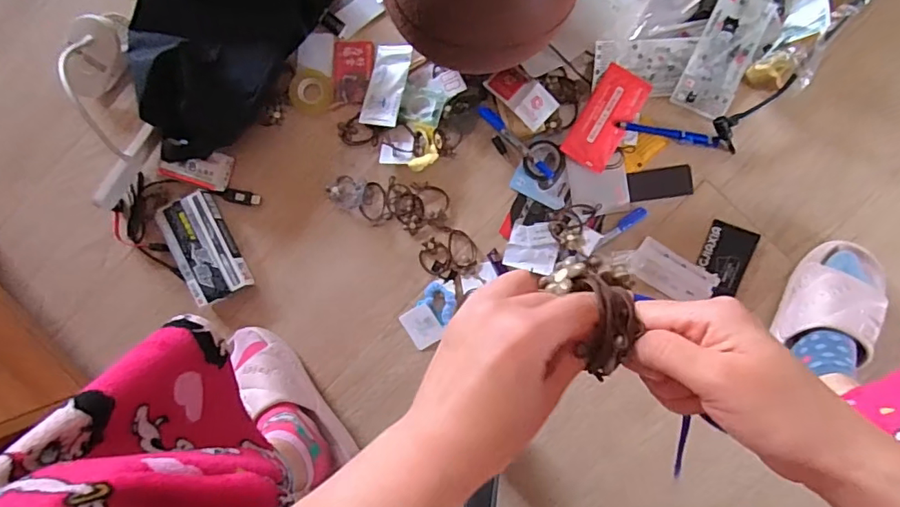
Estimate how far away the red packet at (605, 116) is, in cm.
68.3
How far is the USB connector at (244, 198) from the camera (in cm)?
72.2
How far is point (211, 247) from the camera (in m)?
0.70
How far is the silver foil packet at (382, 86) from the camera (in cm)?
69.9
